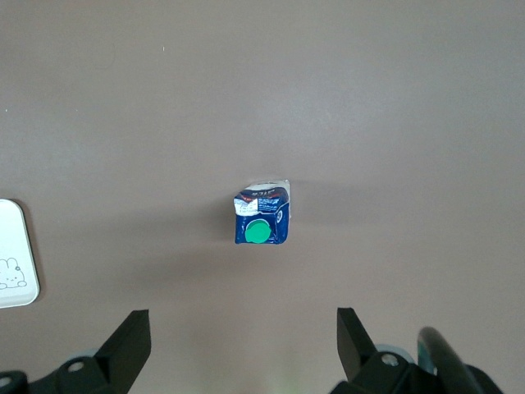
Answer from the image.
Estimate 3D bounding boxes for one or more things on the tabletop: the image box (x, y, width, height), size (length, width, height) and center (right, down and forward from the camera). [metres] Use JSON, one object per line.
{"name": "blue milk carton", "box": [234, 180, 56, 64], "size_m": [0.078, 0.074, 0.205], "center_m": [0.004, 0.014, 0.523]}

